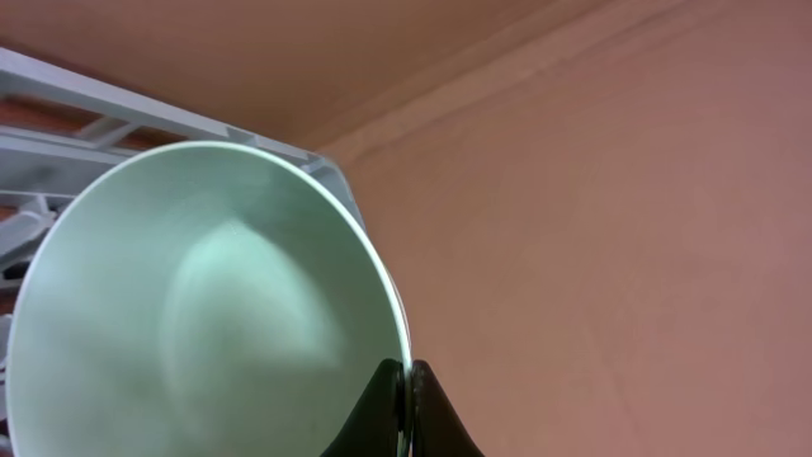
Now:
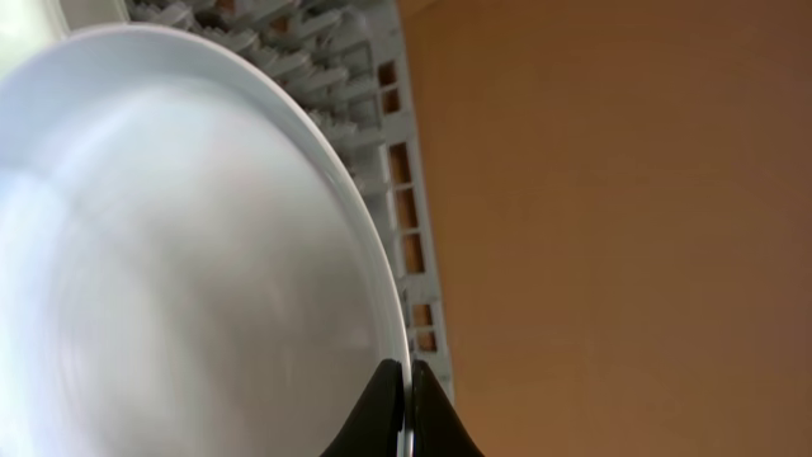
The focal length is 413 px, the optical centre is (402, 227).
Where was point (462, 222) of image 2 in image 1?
[470, 408]
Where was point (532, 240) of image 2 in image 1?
[563, 419]
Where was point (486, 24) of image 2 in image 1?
[444, 171]
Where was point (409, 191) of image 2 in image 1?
hidden
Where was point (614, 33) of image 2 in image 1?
[594, 173]
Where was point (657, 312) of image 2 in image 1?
out of view
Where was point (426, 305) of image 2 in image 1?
out of view
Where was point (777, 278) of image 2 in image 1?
out of view
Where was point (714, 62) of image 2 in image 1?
[709, 198]
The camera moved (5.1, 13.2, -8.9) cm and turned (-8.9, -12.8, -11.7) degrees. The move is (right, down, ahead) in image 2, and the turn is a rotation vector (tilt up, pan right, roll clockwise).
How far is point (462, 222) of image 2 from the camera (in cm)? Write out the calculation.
In image 1: (470, 408)
Lens distortion: small
Corrected for the turn = (470, 408) rotated by (8.9, 12.8, 11.7) degrees = (530, 362)
Shift in y = 362 - 222 = 140 px
Pixels from centre = 362 - 227 = 135 px
Depth = (focal length * move down - pixels from centre * move ahead) / shift = (413 * 13.2 - 135 * (-8.9)) / 140 = (5451.6 - (-1201.5)) / 140 = 6653.1 / 140 = 47.5 cm
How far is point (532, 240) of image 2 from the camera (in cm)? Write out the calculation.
In image 1: (563, 419)
Lens distortion: small
Corrected for the turn = (563, 419) rotated by (8.9, 12.8, 11.7) degrees = (625, 400)
Shift in y = 400 - 240 = 160 px
Pixels from centre = 400 - 227 = 173 px
Depth = (focal length * move down - pixels from centre * move ahead) / shift = (413 * 13.2 - 173 * (-8.9)) / 160 = (5451.6 - (-1539.7)) / 160 = 6991.3 / 160 = 43.7 cm
